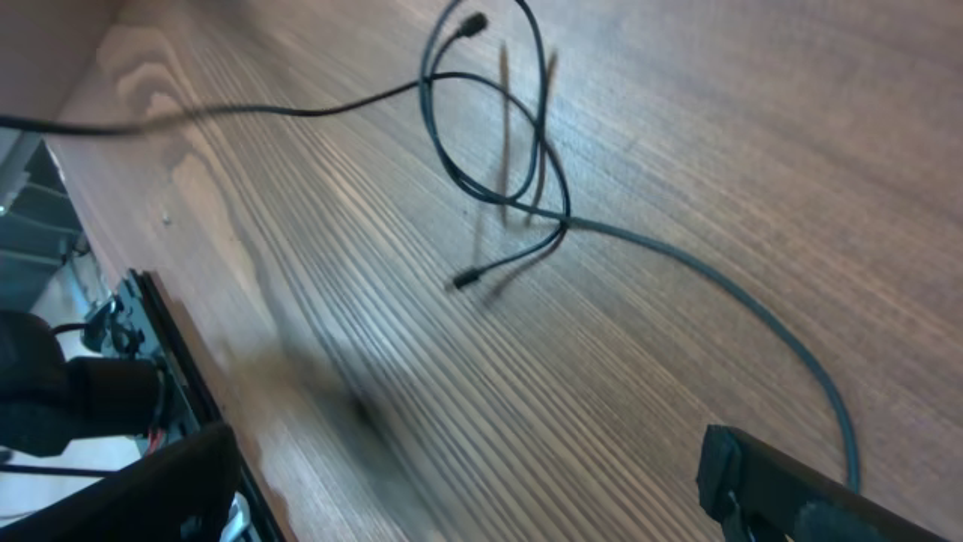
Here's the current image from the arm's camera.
Does the ray from the fingers go within 2 inches of the small plug at (476, 23)? (Y/N)
=> N
